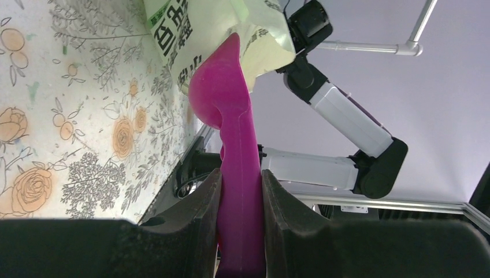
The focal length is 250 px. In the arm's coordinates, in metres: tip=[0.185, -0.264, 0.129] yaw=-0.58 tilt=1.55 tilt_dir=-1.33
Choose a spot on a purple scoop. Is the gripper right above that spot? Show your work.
Purple scoop: pixel (218, 91)
Going straight down, the gripper lands at: (42, 165)
Offset right in the image ≈ 0.050 m
Offset up in the image ≈ -0.020 m, after correcting for the viewing angle (in raw pixels, the point is above the landing spot)
Image right, in the arm's axes = (cos(yaw), sin(yaw)) = (cos(-0.58), sin(-0.58)) = (0.836, -0.548)
Image up, in the arm's axes = (-sin(yaw), cos(yaw)) = (0.548, 0.836)
Move = offset right * image right + offset up * image up = 0.050 * (0.836, -0.548) + (-0.020) * (0.548, 0.836) = (0.031, -0.044) m
New position = tip + move = (0.185, -0.264) + (0.031, -0.044) = (0.216, -0.308) m
Distance to move = sqrt(0.031^2 + (-0.044)^2) = 0.054 m
Lined up (within 0.02 m)? 0.054 >= 0.02, so no
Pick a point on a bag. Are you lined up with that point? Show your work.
Bag: pixel (191, 24)
Going straight down, the gripper lands at: (42, 165)
Offset right in the image ≈ 0.118 m
Offset up in the image ≈ -0.077 m, after correcting for the viewing angle (in raw pixels, the point is above the landing spot)
Image right, in the arm's axes = (cos(yaw), sin(yaw)) = (cos(-0.58), sin(-0.58)) = (0.836, -0.548)
Image up, in the arm's axes = (-sin(yaw), cos(yaw)) = (0.548, 0.836)
Move = offset right * image right + offset up * image up = 0.118 * (0.836, -0.548) + (-0.077) * (0.548, 0.836) = (0.056, -0.129) m
New position = tip + move = (0.185, -0.264) + (0.056, -0.129) = (0.241, -0.393) m
Distance to move = sqrt(0.056^2 + (-0.129)^2) = 0.141 m
Lined up (within 0.02 m)? 0.141 >= 0.02, so no
